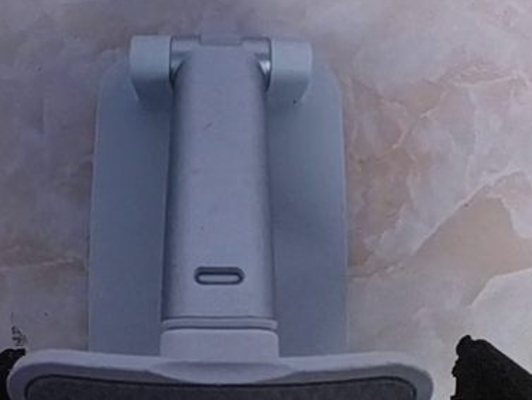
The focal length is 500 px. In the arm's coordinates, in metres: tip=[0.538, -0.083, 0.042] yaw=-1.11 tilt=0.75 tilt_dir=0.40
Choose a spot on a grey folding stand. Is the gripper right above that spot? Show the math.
Grey folding stand: pixel (219, 365)
Where the gripper would land: (244, 379)
Gap right in the image ≈ -0.005 m
Gap up in the image ≈ 0.009 m
Image right, in the arm's axes = (cos(yaw), sin(yaw)) = (cos(-1.11), sin(-1.11)) = (0.445, -0.896)
Image up, in the arm's axes = (-sin(yaw), cos(yaw)) = (0.896, 0.445)
Move = gap right × image right + gap up × image up = -0.005 × (0.445, -0.896) + 0.009 × (0.896, 0.445) = (0.006, 0.008) m
Target = tip + move = (0.538, -0.083) + (0.006, 0.008) = (0.544, -0.075) m
Distance to move = √(0.006² + 0.008²) = 0.010 m
Lined up (within 0.02 m)? 0.010 < 0.02, so yes
